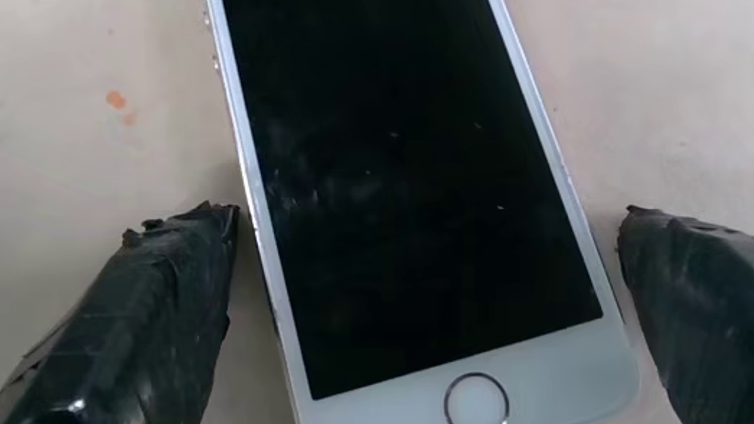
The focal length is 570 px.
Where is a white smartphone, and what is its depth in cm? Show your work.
Position in the image: (397, 170)
Edges: (246, 200), (550, 124)
Size in pixels = √((550 − 246)² + (200 − 124)²) = 313 px
True size ≈ 5.5 cm
Distance = focal length × true size ÷ size in pixels = 570 × 5.5 ÷ 313 = 10.0 cm
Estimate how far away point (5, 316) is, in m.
0.10
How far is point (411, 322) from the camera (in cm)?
9.2
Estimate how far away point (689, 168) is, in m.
0.11
